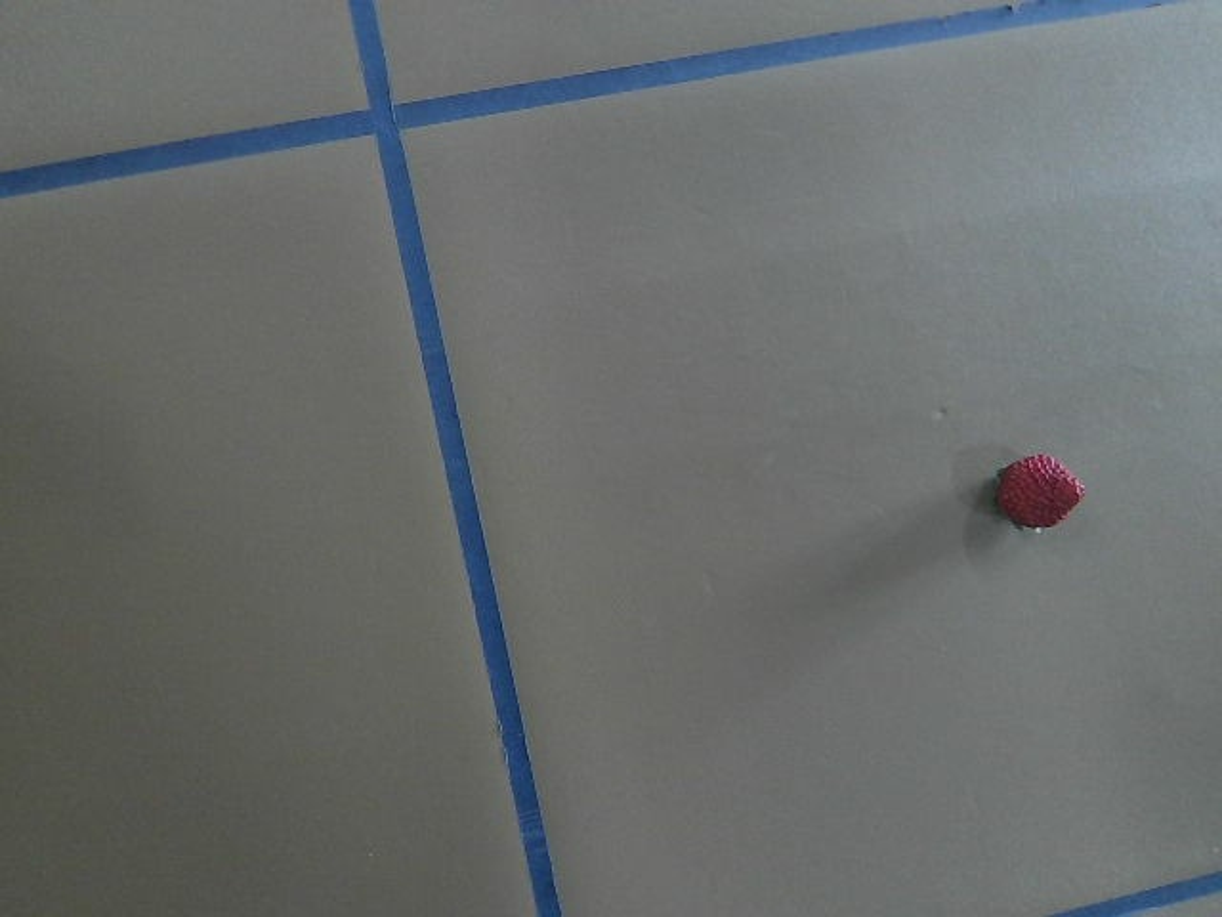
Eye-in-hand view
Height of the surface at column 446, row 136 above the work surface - 0.0 cm
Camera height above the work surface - 36.1 cm
